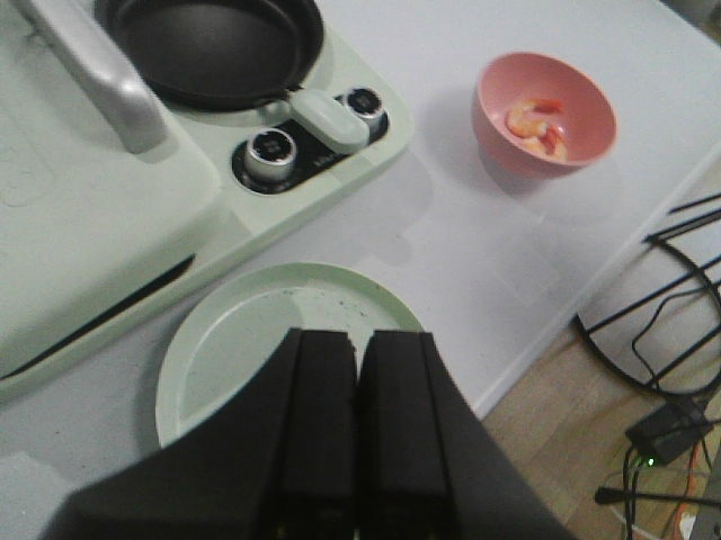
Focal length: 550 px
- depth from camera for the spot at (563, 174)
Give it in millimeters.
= 477
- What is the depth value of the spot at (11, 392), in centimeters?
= 29.4
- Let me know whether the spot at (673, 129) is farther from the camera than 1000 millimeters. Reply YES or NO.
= NO
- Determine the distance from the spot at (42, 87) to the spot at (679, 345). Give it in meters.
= 1.464
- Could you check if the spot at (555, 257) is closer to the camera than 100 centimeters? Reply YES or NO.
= YES
